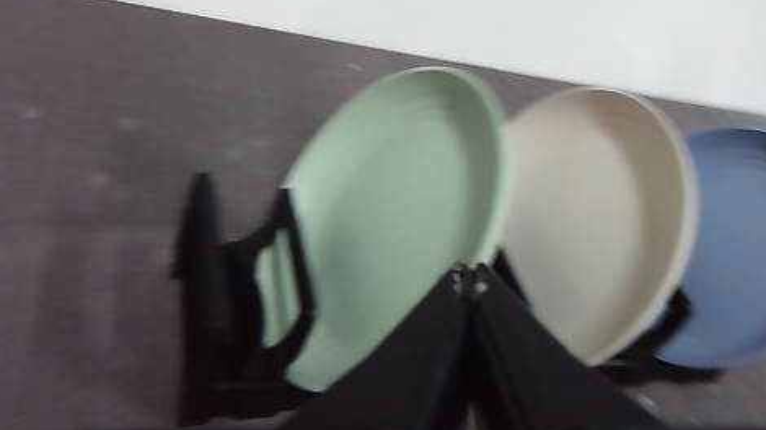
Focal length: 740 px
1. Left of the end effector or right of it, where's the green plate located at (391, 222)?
left
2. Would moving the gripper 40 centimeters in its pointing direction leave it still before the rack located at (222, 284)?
No
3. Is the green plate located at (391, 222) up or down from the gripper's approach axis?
down
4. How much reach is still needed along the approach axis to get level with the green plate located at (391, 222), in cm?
29
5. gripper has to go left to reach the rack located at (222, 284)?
Yes
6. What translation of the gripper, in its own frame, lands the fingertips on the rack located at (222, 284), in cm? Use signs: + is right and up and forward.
(-13, -13, 22)
